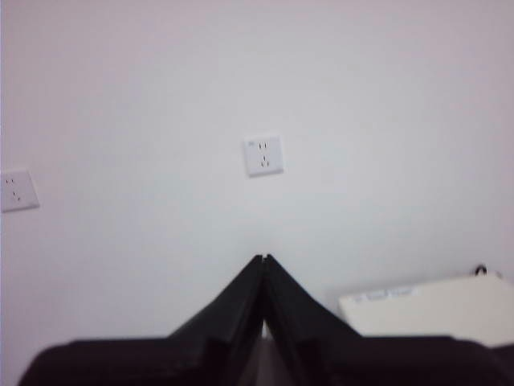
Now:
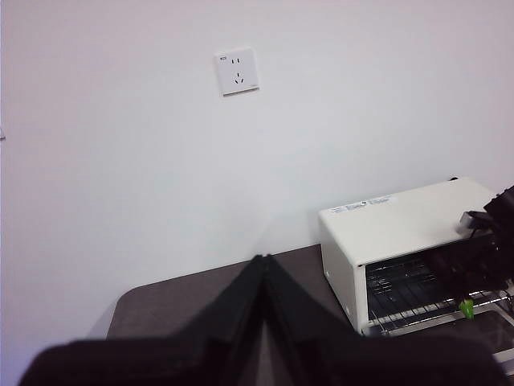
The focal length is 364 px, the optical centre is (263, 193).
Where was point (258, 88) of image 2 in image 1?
[283, 171]
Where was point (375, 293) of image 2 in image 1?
out of view
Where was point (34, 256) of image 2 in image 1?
[51, 321]
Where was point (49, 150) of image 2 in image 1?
[80, 220]
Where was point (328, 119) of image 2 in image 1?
[350, 202]
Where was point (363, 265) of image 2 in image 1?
hidden
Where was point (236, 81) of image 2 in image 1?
[262, 164]
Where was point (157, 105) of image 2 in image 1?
[185, 183]
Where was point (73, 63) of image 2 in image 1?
[112, 143]
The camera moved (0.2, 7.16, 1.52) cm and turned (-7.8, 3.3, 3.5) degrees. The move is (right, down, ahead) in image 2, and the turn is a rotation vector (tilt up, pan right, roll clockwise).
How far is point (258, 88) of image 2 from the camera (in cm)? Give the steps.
In image 1: (283, 171)
Lens distortion: small
Without the rotation = (283, 171) rotated by (7.8, -3.3, -3.5) degrees = (259, 120)
Parallax in y = 120 - 88 = 32 px
Pixels from centre = 120 - 193 = -73 px
Depth = (focal length * move down - pixels from centre * move ahead) / parallax = (364 * 7.16 - (-73) * 1.52) / 32 = (2606.24 - (-110.96)) / 32 = 2717.2 / 32 = 84.9 cm
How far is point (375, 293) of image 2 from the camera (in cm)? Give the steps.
In image 1: out of view, so can't triangulate
Depth by eye ~ 77.3 cm
